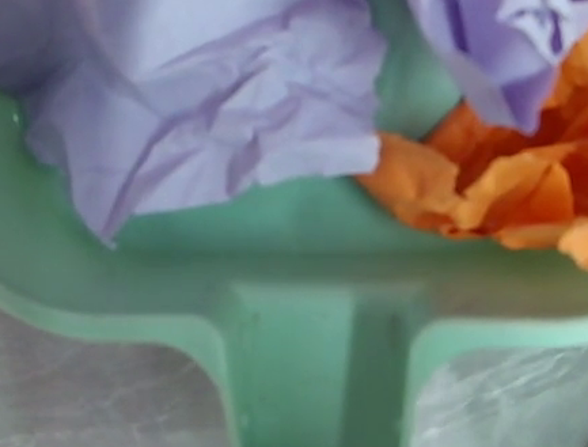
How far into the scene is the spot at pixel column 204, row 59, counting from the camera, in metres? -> 0.076 metres
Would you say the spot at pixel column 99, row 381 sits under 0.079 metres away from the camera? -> no
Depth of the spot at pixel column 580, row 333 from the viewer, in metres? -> 0.062 metres
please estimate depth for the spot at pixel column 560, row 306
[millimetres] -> 65 millimetres
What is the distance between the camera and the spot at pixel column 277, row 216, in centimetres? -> 9.3 centimetres
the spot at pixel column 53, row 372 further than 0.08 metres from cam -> yes
